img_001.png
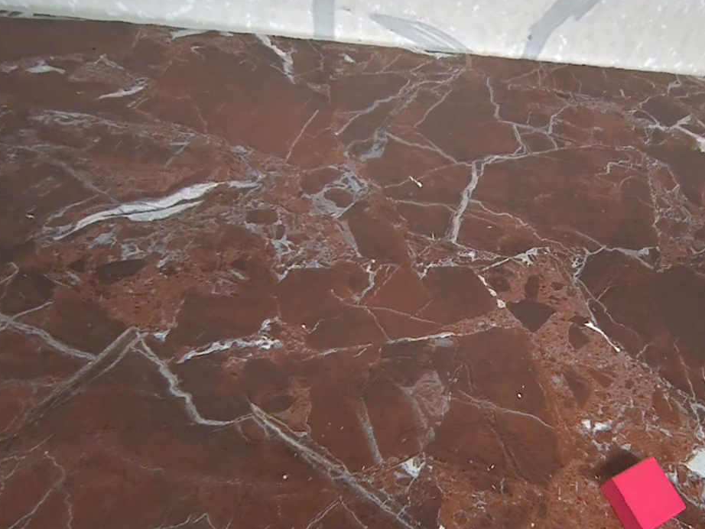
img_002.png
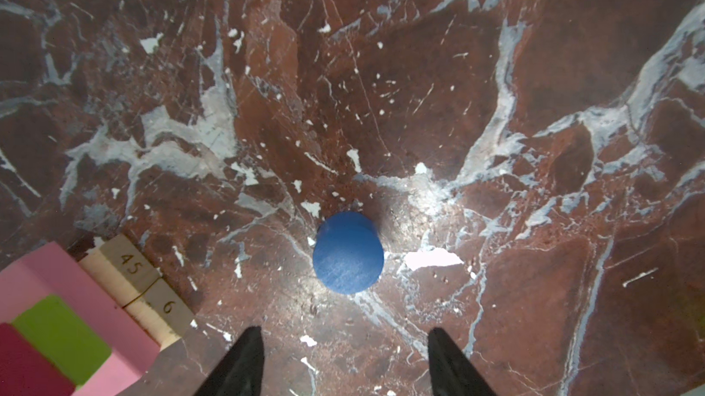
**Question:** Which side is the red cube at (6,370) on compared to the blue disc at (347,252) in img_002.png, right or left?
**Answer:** left

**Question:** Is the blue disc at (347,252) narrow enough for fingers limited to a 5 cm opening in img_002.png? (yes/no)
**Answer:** yes

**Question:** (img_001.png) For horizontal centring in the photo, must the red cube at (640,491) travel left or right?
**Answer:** left

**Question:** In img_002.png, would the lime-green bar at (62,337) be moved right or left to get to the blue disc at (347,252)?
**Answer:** right

